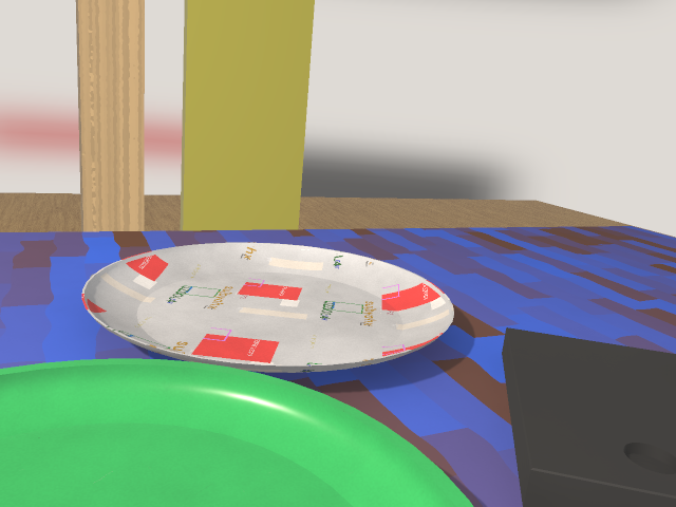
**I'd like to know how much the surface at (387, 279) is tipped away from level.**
28 deg.

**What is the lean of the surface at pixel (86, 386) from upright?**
40 deg.

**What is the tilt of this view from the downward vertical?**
75 deg.

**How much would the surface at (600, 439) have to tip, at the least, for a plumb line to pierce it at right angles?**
0 deg.

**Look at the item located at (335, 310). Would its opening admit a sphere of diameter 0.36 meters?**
No.

